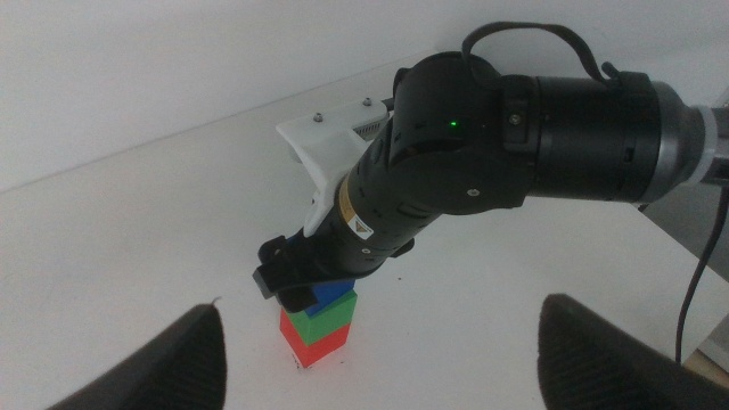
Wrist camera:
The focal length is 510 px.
How far is the surface at 624,197 from the surface at 202,65? 56.3 cm.
How far is the surface at 288,21 from the surface at 116,59? 22.0 cm.
How far is the surface at 432,78 from the surface at 629,134? 8.7 cm.
How far does the surface at 288,21 lie from the point of view of this shot? 68.4 cm.
Depth check: which is nearer the camera, the surface at 624,197 or the surface at 165,350? The surface at 165,350.
distance camera the surface at 432,78 23.9 cm.
